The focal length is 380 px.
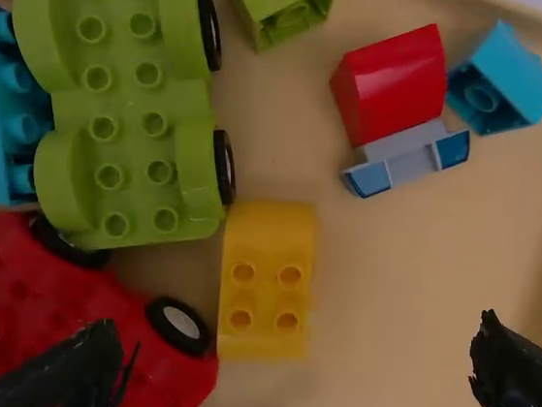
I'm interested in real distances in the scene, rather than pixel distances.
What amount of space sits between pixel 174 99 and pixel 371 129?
0.227 ft

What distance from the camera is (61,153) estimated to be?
12.2 cm

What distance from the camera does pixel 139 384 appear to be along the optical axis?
0.431 ft

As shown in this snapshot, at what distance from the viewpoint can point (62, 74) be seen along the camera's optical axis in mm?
123

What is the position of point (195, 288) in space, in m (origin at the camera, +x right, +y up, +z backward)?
(-0.031, -0.035, -0.156)

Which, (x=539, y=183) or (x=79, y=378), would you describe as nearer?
(x=79, y=378)

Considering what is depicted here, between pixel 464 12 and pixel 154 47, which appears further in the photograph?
pixel 464 12

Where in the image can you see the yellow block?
(266,282)

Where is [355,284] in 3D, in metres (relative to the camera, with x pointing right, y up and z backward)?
(0.035, -0.034, -0.156)

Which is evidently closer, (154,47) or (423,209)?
(154,47)

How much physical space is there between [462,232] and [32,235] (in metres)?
0.16

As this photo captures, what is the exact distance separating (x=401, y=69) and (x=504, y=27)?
4.3 cm

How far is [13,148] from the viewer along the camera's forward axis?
0.397ft

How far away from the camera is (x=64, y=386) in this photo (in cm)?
7.4

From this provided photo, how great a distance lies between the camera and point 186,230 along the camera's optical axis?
0.13 meters

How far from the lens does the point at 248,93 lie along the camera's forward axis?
152 mm

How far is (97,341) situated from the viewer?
0.09 meters

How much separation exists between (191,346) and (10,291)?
0.204ft
